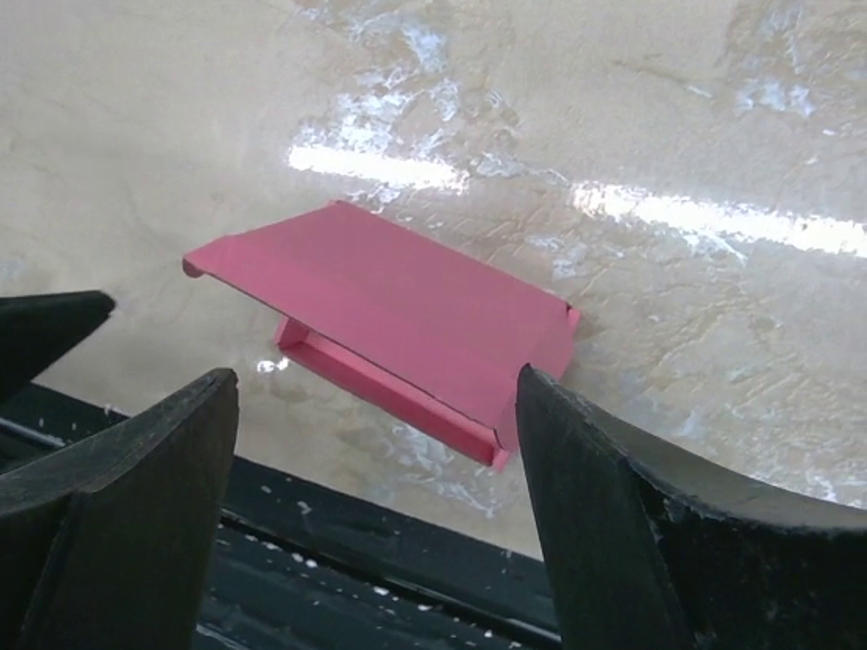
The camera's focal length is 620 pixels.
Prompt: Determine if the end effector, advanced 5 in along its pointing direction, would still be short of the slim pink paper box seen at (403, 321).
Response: no

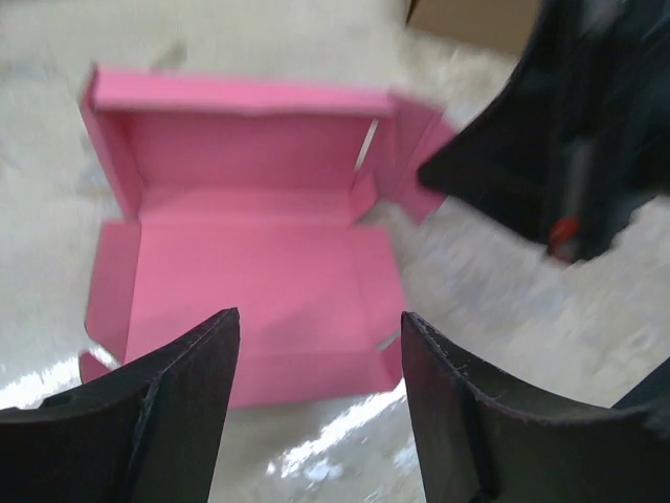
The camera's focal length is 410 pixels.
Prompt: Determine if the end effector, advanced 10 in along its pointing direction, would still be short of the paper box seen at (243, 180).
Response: no

